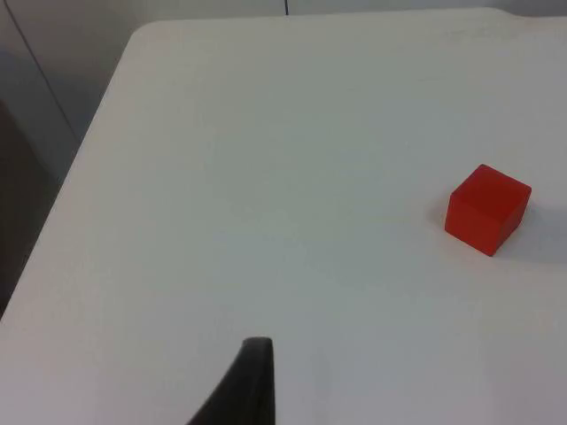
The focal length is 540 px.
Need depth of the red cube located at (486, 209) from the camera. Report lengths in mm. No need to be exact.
443 millimetres
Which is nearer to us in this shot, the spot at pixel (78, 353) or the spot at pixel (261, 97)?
the spot at pixel (78, 353)
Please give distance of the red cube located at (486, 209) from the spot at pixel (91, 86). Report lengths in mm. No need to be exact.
688 millimetres
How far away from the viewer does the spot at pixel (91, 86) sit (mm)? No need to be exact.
890 millimetres
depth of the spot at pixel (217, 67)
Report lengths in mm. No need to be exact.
690 millimetres
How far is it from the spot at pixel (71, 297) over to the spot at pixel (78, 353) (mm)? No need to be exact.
58 millimetres
